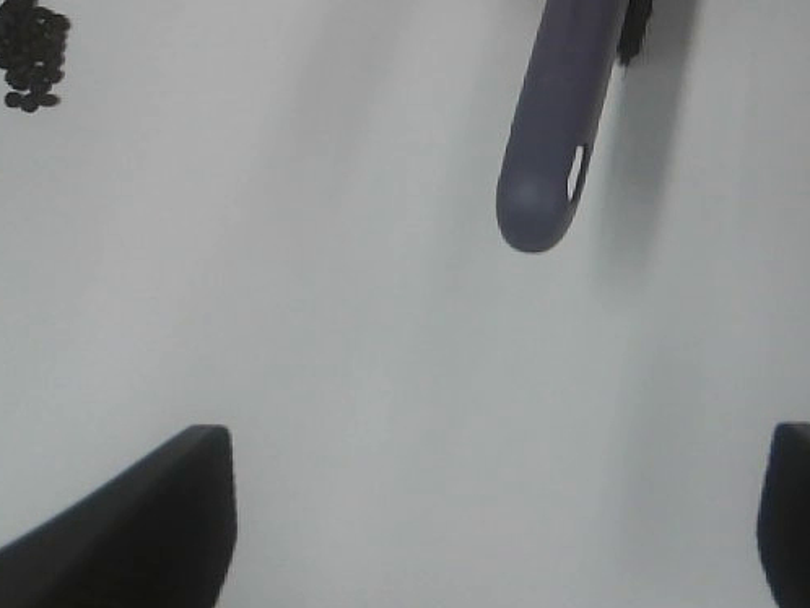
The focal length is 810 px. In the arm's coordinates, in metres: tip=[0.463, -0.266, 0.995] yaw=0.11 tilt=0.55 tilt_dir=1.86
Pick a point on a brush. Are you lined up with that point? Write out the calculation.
Brush: pixel (570, 72)
Where the gripper would land: (545, 437)
Error right in the image ≈ 0.013 m
Error up in the image ≈ 0.124 m
Image right, in the arm's axes = (cos(yaw), sin(yaw)) = (cos(0.11), sin(0.11)) = (0.994, 0.110)
Image up, in the arm's axes = (-sin(yaw), cos(yaw)) = (-0.110, 0.994)
Move = error right × image right + error up × image up = 0.013 × (0.994, 0.110) + 0.124 × (-0.110, 0.994) = (-0.001, 0.125) m
Goal = tip + move = (0.463, -0.266) + (-0.001, 0.125) = (0.462, -0.141) m
Length of the move = √((-0.001)² + 0.125²) = 0.125 m
Lined up (within 0.02 m)? 0.125 ≥ 0.02, so no
